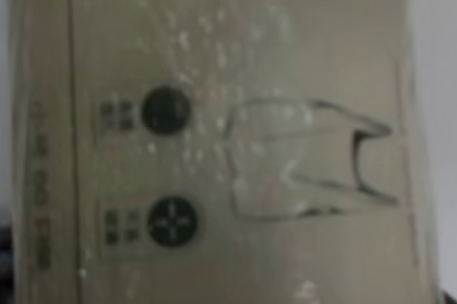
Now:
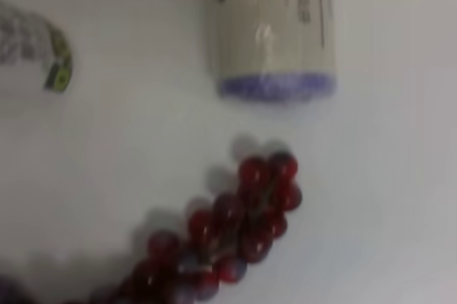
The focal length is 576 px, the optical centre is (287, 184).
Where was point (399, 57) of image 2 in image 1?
[431, 31]
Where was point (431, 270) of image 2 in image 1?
[456, 213]
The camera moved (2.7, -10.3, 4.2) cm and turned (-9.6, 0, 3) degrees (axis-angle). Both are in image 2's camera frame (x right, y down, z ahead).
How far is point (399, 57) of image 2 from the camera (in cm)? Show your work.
Same point in image 1: (431, 31)
Lens distortion: small
Without the rotation = (431, 31) rotated by (9.6, 0, -3) degrees = (429, -86)
Disparity in y = -86 − 57 = -143 px
Pixels from centre = -86 − 184 = -270 px
Depth = (focal length × move down − pixels from centre × move ahead) / disparity = (576 × (-10.3) − (-270) × 4.2) / (-143) = (-5932.8 − (-1134)) / (-143) = -4798.8 / (-143) = 33.6 cm
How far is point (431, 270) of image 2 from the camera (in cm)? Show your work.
Same point in image 1: (456, 213)
Lens distortion: small
Without the rotation = (456, 213) rotated by (9.6, 0, -3) degrees = (456, 107)
Disparity in y = 107 − 270 = -163 px
Pixels from centre = 107 − 184 = -77 px
Depth = (focal length × move down − pixels from centre × move ahead) / disparity = (576 × (-10.3) − (-77) × 4.2) / (-163) = (-5932.8 − (-323.4)) / (-163) = -5609.4 / (-163) = 34.4 cm
